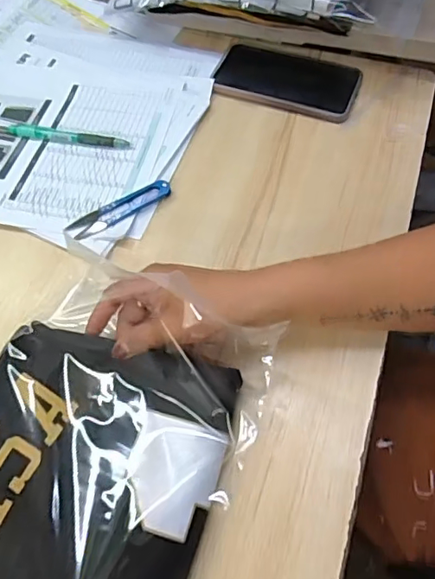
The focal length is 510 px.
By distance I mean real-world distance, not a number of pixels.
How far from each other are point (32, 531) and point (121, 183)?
292 millimetres

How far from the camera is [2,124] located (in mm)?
564

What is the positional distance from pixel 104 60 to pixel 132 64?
0.120 feet

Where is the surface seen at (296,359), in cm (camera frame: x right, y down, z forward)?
(6.5, 5.0, 42.5)

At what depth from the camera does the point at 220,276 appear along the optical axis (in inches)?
15.25

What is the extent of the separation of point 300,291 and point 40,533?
224mm

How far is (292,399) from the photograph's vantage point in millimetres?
412

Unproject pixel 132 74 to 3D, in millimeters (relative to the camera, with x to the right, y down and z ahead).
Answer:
(-100, -259, 577)

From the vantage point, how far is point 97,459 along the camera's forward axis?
1.261 ft

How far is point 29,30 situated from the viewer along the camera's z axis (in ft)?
2.093

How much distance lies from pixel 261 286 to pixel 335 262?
2.30 inches

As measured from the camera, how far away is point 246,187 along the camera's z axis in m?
0.505

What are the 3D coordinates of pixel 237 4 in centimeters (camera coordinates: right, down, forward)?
(2.1, -32.0, 51.6)

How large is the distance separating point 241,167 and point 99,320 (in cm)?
20.8

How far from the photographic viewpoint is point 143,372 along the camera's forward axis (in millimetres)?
400

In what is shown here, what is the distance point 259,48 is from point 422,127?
0.228m

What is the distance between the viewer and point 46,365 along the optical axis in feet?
1.365

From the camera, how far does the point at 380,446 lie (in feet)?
1.567
